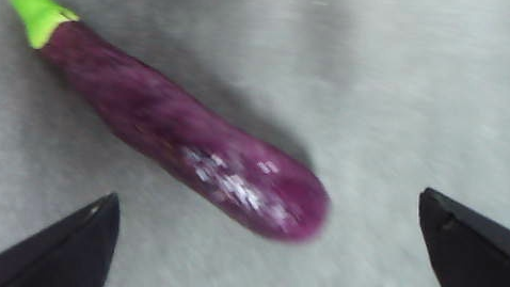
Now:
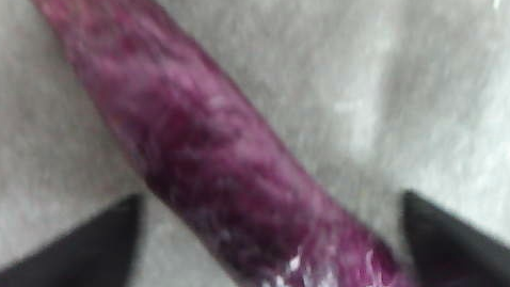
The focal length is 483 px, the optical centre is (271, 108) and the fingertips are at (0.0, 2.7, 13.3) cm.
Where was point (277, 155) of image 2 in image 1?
[195, 105]
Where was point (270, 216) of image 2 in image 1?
[195, 135]
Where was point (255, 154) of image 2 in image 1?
[181, 106]
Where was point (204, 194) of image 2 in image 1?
[156, 132]
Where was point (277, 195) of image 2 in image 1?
[197, 124]
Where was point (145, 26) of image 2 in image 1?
[106, 52]
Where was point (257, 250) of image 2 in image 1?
[193, 155]
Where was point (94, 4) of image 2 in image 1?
[77, 48]
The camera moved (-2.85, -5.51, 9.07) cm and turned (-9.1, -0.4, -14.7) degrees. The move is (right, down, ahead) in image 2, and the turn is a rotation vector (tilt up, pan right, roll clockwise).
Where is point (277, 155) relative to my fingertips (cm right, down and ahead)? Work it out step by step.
Same point in image 1: (195, 105)
Lens distortion: small
Corrected for the turn = (195, 105) rotated by (9.1, 0.4, 14.7) degrees = (210, 9)
Shift in y = 9 - 155 = -146 px
Pixels from centre = 9 - 108 = -99 px
Depth = (focal length × move down - pixels from centre × move ahead) / shift = (483 × (-5.51) - (-99) × 9.07) / (-146) = (-2661.33 - (-897.93)) / (-146) = -1763.4 / (-146) = 12.1 cm
Right of the camera = (x - centre x) × depth / focal length = (277 - 271) × 12.1 / 483 = 0.2 cm
Down from the camera = (y - centre y) × depth / focal length = (155 - 108) × 12.1 / 483 = 1.2 cm
Offset = (right, down, depth) - fingertips = (0.2, 1.2, 12.1) - (0.0, 2.7, 13.3) = (0.2, -1.5, -1.2) cm
Between the fingers? no
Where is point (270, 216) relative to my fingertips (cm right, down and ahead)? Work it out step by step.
Same point in image 1: (195, 135)
Lens distortion: small
Corrected for the turn = (195, 135) rotated by (9.1, 0.4, 14.7) degrees = (203, 39)
Shift in y = 39 - 216 = -177 px
Pixels from centre = 39 - 108 = -69 px
Depth = (focal length × move down - pixels from centre × move ahead) / shift = (483 × (-5.51) - (-69) × 9.07) / (-177) = (-2661.33 - (-625.83)) / (-177) = -2035.5 / (-177) = 11.5 cm
Right of the camera = (x - centre x) × depth / focal length = (270 - 271) × 11.5 / 483 = 0.0 cm
Down from the camera = (y - centre y) × depth / focal length = (216 - 108) × 11.5 / 483 = 2.6 cm
Offset = (right, down, depth) - fingertips = (0.0, 2.6, 11.5) - (0.0, 2.7, 13.3) = (0.0, -0.1, -1.8) cm
Between the fingers? yes
